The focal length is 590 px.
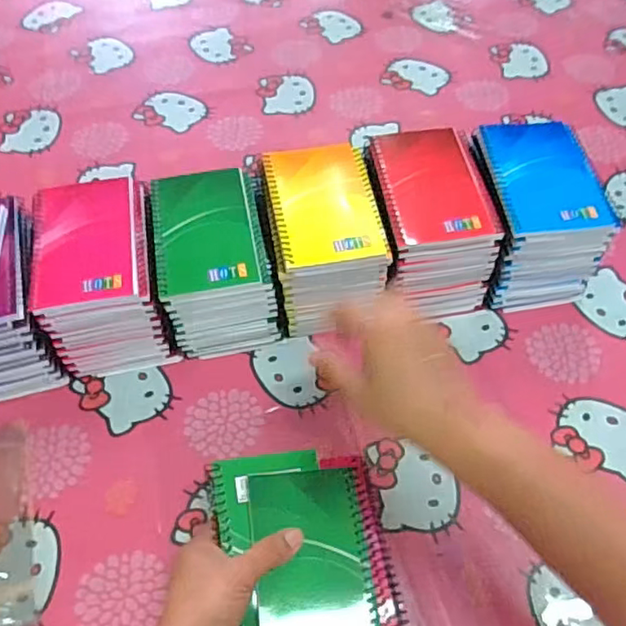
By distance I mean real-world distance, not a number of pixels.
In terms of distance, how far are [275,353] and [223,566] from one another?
20.7cm

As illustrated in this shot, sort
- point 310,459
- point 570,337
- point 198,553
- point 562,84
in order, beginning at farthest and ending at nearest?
point 562,84
point 570,337
point 310,459
point 198,553

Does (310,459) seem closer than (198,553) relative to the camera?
No

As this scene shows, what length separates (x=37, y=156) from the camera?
0.697 meters

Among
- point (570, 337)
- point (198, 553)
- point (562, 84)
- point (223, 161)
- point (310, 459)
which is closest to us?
point (198, 553)

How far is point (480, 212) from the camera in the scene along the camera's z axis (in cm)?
50.2

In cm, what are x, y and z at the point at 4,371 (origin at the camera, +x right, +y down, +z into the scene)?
(-26.2, 5.0, 50.0)

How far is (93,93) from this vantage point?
757 mm

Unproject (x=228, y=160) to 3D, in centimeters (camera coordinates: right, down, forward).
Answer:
(-9.9, -17.8, 69.6)

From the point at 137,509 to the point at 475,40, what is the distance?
740 millimetres

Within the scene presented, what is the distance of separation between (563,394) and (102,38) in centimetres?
74.9

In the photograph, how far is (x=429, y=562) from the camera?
1.487ft

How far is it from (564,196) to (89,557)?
1.578 feet

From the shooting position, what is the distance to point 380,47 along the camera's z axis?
2.684 feet

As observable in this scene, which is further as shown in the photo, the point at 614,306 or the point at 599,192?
the point at 614,306

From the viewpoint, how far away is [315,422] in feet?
1.686

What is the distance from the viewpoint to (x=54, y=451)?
1.627 feet

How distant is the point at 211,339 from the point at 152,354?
54mm

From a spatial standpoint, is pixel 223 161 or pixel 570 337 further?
pixel 223 161

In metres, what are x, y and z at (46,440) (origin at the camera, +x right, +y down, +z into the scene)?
(-0.227, 0.109, 0.500)

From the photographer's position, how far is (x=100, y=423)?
512 millimetres

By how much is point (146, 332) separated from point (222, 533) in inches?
7.18

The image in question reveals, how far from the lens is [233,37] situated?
0.830m
